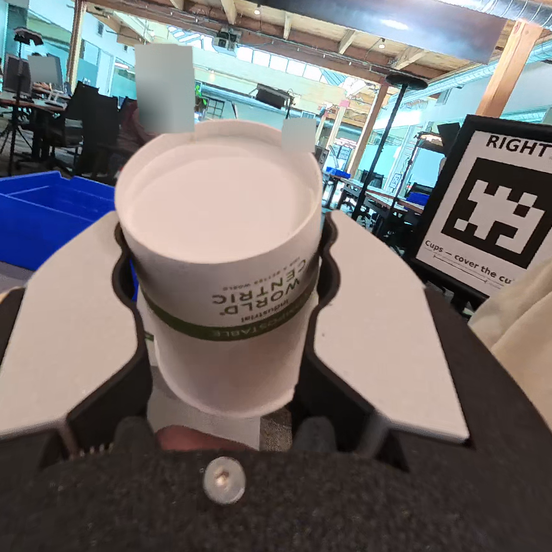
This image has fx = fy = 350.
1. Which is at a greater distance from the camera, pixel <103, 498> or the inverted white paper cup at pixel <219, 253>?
the inverted white paper cup at pixel <219, 253>
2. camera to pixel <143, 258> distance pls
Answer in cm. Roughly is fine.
approximately 10 cm
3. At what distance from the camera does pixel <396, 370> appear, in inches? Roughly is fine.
approximately 3 in
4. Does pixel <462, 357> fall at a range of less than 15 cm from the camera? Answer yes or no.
yes
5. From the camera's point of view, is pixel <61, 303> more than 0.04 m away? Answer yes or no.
yes
